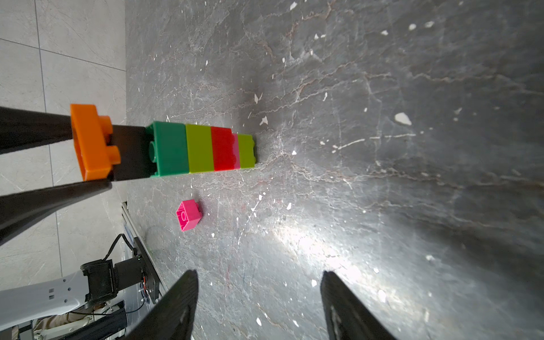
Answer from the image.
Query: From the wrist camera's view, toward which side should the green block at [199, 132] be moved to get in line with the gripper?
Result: right
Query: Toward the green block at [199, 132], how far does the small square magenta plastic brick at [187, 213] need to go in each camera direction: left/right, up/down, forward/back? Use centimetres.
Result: right by 6.0 cm, up by 8.3 cm, back by 13.2 cm
